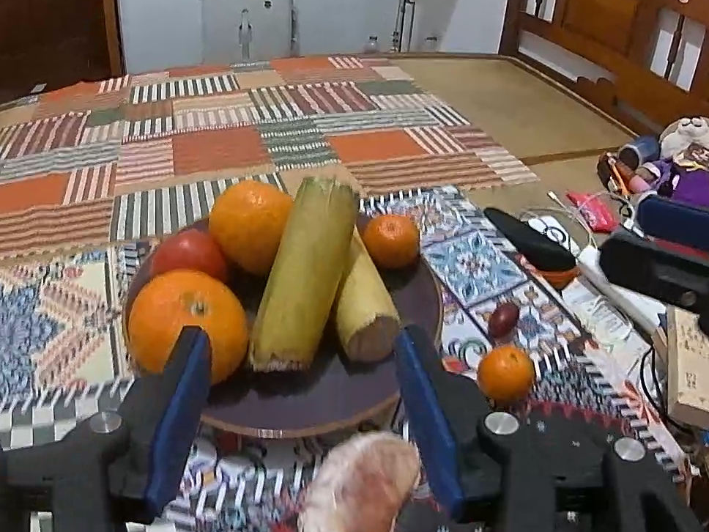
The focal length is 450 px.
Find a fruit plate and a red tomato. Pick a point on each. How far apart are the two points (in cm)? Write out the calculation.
Fruit plate: at (335, 392), depth ~ 22.7 cm
Red tomato: at (188, 250), depth ~ 26.1 cm
Offset in the image plane ~ 11.2 cm
Depth offset = 26.1 - 22.7 = 3.4 cm
Straight-line distance = sqrt(offset in the image plane**2 + depth offset**2) = sqrt(11.2**2 + 3.4**2) = 11.7 cm
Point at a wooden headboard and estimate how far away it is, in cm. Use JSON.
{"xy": [620, 12], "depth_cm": 102.1}
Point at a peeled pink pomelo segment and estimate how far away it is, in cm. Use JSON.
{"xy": [355, 498], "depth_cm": 17.0}
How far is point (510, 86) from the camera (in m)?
1.28
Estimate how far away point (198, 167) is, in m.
0.80
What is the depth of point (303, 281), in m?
0.23
